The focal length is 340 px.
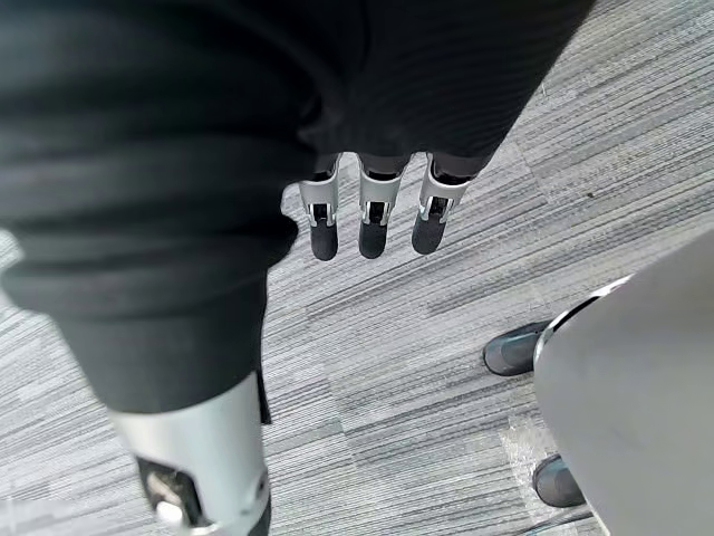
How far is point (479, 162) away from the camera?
0.119m

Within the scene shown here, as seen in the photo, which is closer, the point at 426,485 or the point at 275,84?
the point at 275,84

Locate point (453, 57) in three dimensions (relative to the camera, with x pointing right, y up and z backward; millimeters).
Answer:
(19, 41, -61)

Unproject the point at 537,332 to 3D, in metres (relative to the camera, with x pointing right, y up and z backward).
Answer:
(0.274, -0.073, -0.487)

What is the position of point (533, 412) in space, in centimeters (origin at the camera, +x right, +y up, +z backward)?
(28.3, -19.9, -51.3)

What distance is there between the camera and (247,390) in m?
0.066

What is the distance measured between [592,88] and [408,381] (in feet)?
1.806

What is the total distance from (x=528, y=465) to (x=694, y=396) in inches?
19.31

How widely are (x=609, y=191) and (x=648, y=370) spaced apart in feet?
1.607

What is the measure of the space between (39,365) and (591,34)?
4.724ft

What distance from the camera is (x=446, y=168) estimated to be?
0.408 feet

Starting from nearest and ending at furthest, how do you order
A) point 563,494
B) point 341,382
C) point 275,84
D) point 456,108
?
point 275,84 < point 456,108 < point 563,494 < point 341,382

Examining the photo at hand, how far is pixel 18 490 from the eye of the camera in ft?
2.974

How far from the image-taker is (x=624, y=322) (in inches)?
5.89

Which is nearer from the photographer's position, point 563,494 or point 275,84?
point 275,84

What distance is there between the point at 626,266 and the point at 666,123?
0.719 feet

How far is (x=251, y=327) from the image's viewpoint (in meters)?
0.063

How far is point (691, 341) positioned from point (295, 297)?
0.594 metres

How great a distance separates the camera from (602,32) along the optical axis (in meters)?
0.520

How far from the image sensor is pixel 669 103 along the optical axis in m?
0.485

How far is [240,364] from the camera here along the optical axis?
63mm

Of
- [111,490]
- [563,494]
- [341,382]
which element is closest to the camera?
[563,494]

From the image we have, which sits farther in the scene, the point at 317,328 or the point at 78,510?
the point at 78,510
